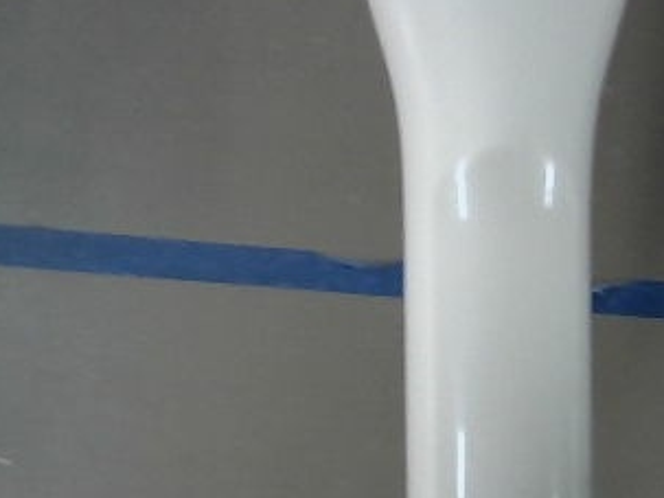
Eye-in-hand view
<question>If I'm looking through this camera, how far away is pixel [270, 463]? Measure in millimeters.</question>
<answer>Approx. 262mm</answer>
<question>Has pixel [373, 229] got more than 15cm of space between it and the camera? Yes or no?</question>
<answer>Yes</answer>
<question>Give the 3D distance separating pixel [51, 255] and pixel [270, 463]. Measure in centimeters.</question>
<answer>Approx. 7.5cm</answer>
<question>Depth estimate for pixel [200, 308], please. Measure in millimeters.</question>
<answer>Approx. 250mm</answer>
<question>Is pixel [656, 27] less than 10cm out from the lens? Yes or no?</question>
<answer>No</answer>
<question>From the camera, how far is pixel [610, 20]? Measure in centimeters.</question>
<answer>Approx. 12.8cm</answer>
